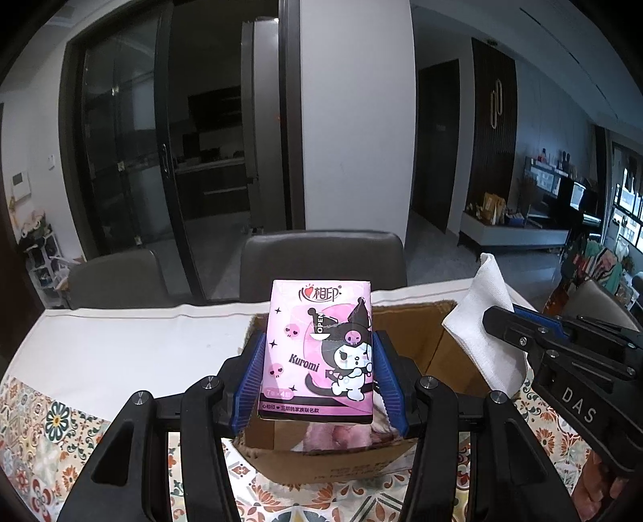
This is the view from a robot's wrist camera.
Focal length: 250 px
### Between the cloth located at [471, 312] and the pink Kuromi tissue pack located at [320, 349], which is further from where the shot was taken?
The cloth

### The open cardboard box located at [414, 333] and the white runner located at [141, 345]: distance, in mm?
476 millimeters

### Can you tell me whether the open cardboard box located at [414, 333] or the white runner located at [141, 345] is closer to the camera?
The open cardboard box

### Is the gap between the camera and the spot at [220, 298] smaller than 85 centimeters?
No

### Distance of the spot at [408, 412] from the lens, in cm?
6.3 centimeters

